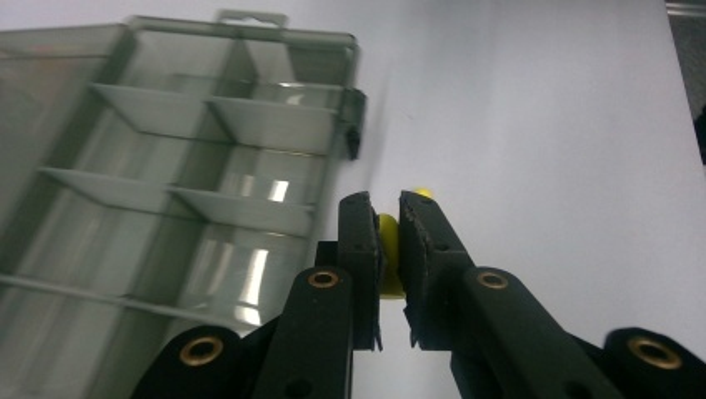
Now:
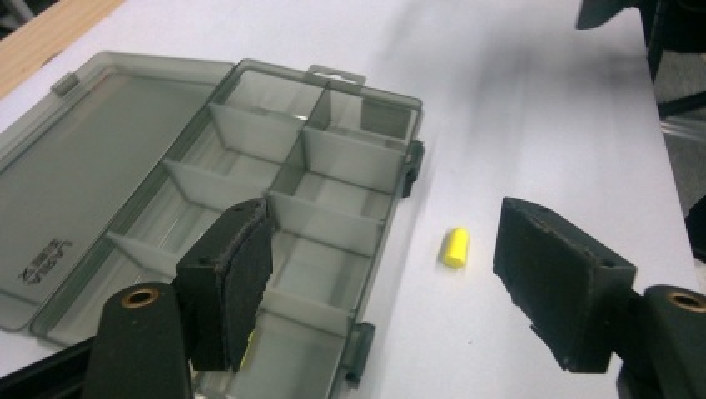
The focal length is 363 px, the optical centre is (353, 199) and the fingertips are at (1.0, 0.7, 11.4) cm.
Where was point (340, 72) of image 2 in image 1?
[253, 13]
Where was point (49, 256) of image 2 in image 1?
out of view
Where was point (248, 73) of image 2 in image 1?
[146, 34]
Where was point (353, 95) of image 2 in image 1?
[275, 42]
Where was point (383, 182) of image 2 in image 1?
[321, 146]
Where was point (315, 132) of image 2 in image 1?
[227, 100]
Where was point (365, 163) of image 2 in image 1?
[297, 128]
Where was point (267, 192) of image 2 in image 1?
[171, 189]
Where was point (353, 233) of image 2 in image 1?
[287, 219]
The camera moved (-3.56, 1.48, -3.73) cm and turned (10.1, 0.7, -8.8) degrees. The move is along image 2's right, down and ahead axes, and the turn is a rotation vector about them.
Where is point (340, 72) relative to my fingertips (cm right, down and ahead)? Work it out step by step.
Match in image 1: (253, 13)
Lens distortion: small
Corrected for the turn = (253, 13) rotated by (-10.1, -0.7, 8.8) degrees = (279, 75)
Disparity in x = 279 - 340 = -61 px
Pixels from centre = 279 - 353 = -74 px
Depth = (focal length · move right - pixels from centre · move ahead) / disparity = (363 · (-3.56) - (-74) · (-3.73)) / (-61) = (-1292.28 - 276.02) / (-61) = -1568.3 / (-61) = 25.7 cm
Right of the camera = (x - centre x) · depth / focal length = (340 - 353) · 25.7 / 363 = -0.9 cm
Down from the camera = (y - centre y) · depth / focal length = (72 - 199) · 25.7 / 363 = -9.0 cm
Offset = (right, down, depth) - fingertips = (-0.9, -9.0, 25.7) - (1.0, 0.7, 11.4) = (-1.9, -9.7, 14.3) cm
Between the fingers? no
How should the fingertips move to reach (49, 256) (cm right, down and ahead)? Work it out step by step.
Match in image 1: out of view, so can't triangulate
Depth by eye ≈ 19.3 cm
Right of the camera ≈ -16.4 cm
Down from the camera ≈ 3.1 cm
Offset = (right, down, depth) - fingertips = (-16.4, 3.1, 19.3) - (1.0, 0.7, 11.4) = (-17.4, 2.4, 7.9) cm
Between the fingers? no
